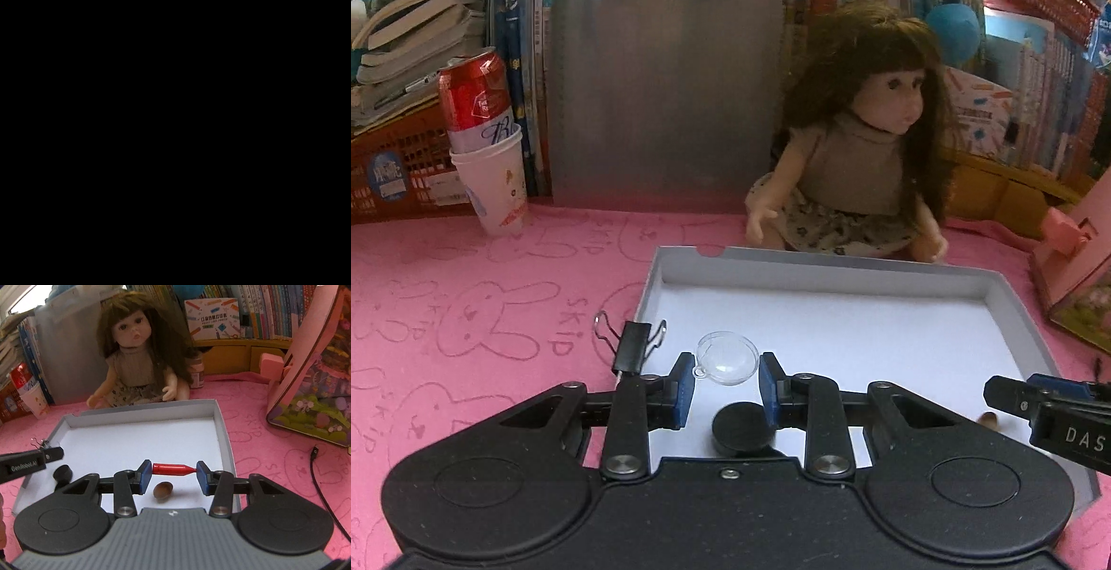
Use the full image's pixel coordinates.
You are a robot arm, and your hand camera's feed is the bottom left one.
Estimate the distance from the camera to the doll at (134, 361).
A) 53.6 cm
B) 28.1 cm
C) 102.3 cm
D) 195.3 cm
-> B) 28.1 cm
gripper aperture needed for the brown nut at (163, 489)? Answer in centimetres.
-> 2.2 cm
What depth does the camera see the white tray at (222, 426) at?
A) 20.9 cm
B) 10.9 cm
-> A) 20.9 cm
